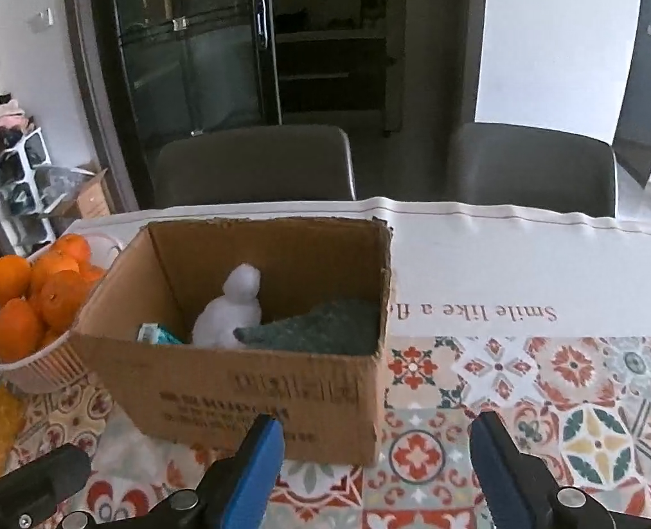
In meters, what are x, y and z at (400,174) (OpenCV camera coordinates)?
(0.326, -0.410, 1.735)

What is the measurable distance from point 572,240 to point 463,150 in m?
0.250

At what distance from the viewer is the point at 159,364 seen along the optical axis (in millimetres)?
245

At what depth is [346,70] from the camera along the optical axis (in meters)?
2.850

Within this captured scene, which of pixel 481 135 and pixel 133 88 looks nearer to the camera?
pixel 481 135

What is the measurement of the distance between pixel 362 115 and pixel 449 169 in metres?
2.372

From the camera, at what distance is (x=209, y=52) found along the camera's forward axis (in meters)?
1.356

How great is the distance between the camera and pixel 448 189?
0.687 meters

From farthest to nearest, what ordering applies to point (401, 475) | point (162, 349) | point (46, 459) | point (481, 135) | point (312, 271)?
point (481, 135) → point (312, 271) → point (401, 475) → point (162, 349) → point (46, 459)

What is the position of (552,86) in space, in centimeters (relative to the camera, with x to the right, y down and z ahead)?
(78.5, -68.0, 116.3)

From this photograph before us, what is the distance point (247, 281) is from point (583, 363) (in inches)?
14.37

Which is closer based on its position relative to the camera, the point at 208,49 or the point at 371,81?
the point at 208,49

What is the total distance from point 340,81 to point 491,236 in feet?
9.020

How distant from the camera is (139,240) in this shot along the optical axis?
0.349 m

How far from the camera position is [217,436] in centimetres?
30.5

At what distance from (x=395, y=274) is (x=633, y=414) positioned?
0.336 meters

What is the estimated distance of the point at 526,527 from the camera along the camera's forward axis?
0.207 ft

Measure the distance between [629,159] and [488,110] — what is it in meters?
2.310

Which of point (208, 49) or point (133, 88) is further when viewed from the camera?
point (133, 88)

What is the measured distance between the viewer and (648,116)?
212.6 centimetres

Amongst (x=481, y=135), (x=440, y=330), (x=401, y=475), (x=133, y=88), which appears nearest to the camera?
(x=401, y=475)

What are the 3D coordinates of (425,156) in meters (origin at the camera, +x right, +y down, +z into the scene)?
(0.424, -0.480, 1.650)

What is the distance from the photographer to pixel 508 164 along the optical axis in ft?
2.169
